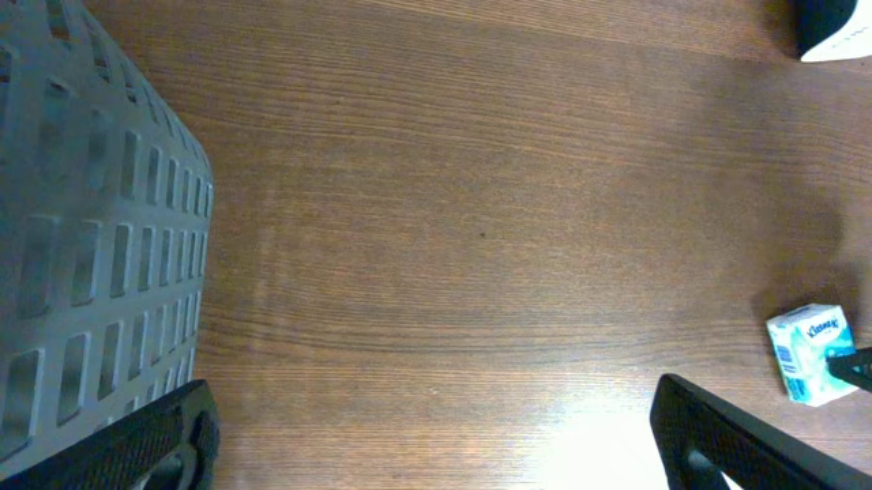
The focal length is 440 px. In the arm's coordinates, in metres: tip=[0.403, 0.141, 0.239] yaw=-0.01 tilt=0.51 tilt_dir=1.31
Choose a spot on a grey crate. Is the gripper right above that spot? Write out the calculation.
Grey crate: pixel (82, 272)
Going straight down, the gripper lands at: (391, 302)
Offset right in the image ≈ -0.105 m
Offset up in the image ≈ 0.026 m
Image right, in the arm's axes = (cos(yaw), sin(yaw)) = (cos(-0.01), sin(-0.01)) = (1.000, -0.010)
Image up, in the arm's axes = (-sin(yaw), cos(yaw)) = (0.010, 1.000)
Move = offset right × image right + offset up × image up = -0.105 × (1.000, -0.010) + 0.026 × (0.010, 1.000) = (-0.105, 0.027) m
New position = tip + move = (0.403, 0.141) + (-0.105, 0.027) = (0.298, 0.168) m
Length of the move = √((-0.105)² + 0.027²) = 0.108 m
Lined up (within 0.02 m)? 0.108 ≥ 0.02, so no
